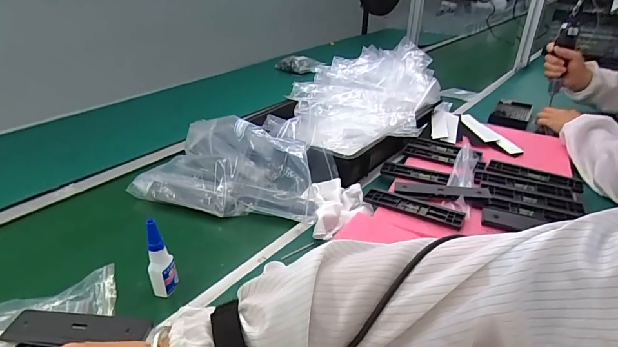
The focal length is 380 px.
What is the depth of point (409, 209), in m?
0.617
